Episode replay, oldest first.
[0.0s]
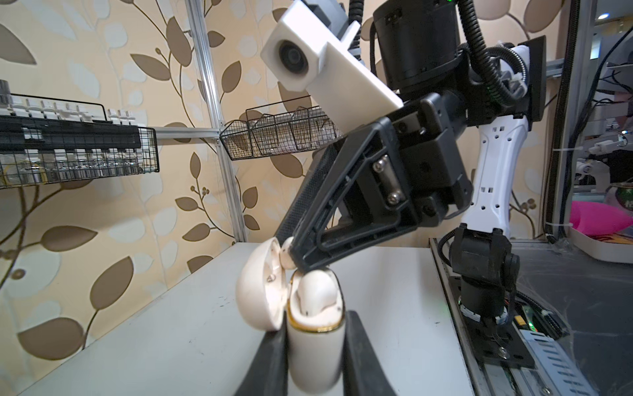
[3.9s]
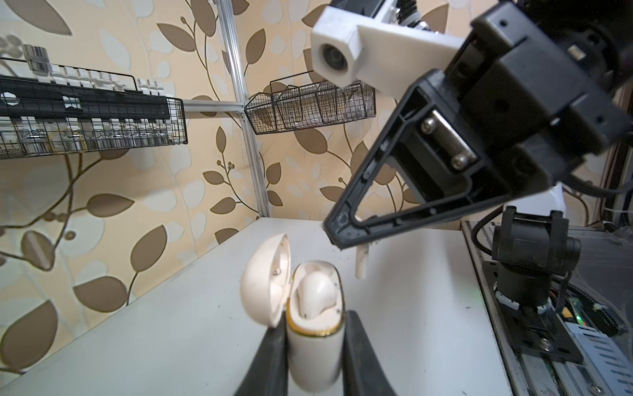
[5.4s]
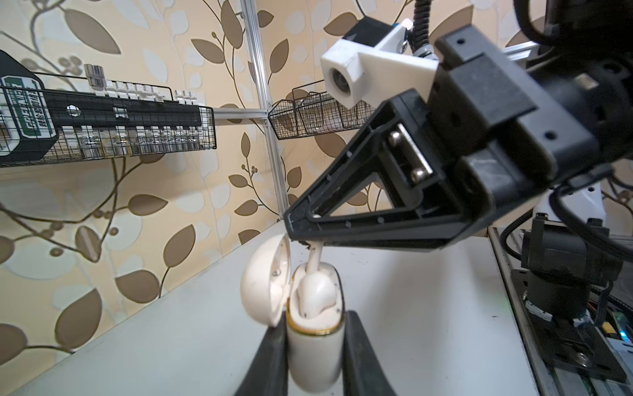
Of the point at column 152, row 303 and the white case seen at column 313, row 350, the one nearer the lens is the white case seen at column 313, row 350.
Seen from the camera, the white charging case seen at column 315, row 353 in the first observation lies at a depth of 7.1 cm.
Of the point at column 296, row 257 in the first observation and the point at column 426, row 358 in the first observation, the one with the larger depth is the point at column 426, row 358 in the first observation.
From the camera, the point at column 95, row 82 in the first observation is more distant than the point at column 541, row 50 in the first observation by 19.5 cm.
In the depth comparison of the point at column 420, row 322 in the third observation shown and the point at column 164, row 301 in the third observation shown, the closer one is the point at column 420, row 322 in the third observation shown.
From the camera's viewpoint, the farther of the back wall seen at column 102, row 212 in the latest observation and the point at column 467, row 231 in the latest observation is the back wall seen at column 102, row 212 in the latest observation.
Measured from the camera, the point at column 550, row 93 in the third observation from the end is 53.4 cm away.
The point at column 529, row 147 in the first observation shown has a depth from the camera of 57.0 cm.
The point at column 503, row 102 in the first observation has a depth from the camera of 19.4 cm.
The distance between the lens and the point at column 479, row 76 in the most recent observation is 7.8 cm.
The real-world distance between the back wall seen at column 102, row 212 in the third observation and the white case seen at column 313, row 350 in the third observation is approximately 61.5 cm.
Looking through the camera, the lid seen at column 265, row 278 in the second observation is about 7.8 cm away.
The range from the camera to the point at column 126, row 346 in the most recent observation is 41.8 cm.
